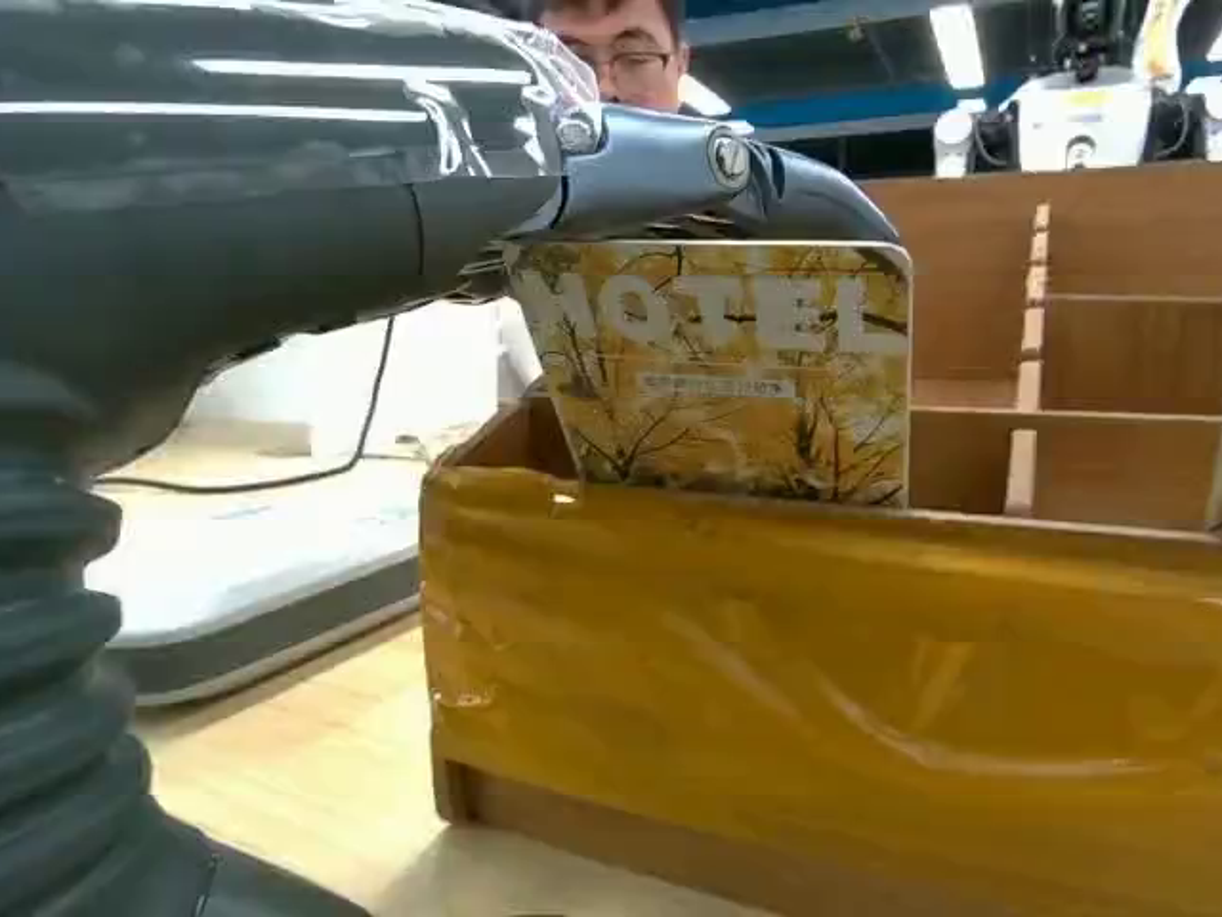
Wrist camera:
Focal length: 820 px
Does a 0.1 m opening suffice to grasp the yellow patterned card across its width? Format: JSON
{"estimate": true}
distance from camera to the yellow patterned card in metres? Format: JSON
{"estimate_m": 0.11}
